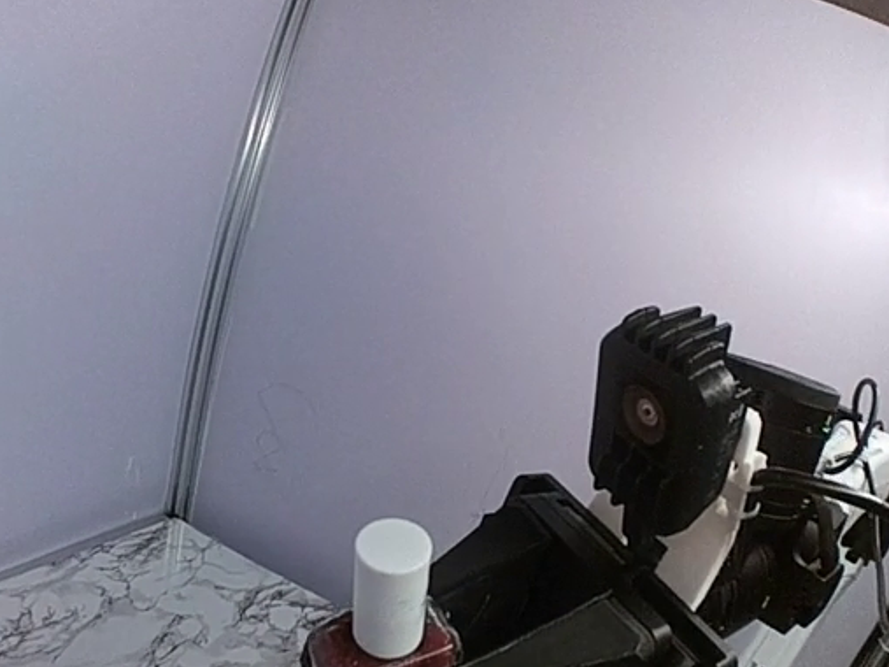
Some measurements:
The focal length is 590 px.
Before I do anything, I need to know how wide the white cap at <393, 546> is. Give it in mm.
16 mm
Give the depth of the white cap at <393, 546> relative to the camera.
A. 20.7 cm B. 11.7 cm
B
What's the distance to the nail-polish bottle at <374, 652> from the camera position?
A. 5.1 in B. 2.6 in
A
